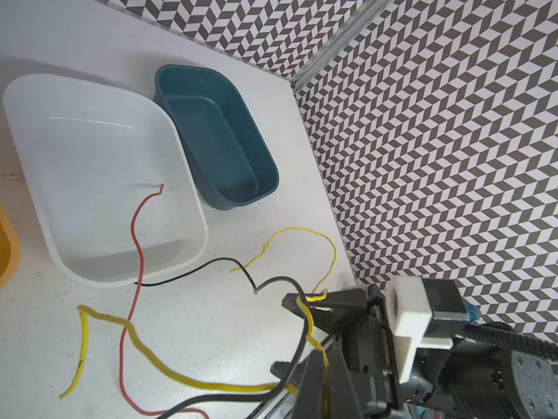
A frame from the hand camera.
The depth of pixel (195, 388) is 0.371 m.
The depth of pixel (296, 217) is 0.685 m.
The depth of pixel (413, 242) is 0.627 m.
The depth of pixel (379, 84) is 0.653 m.
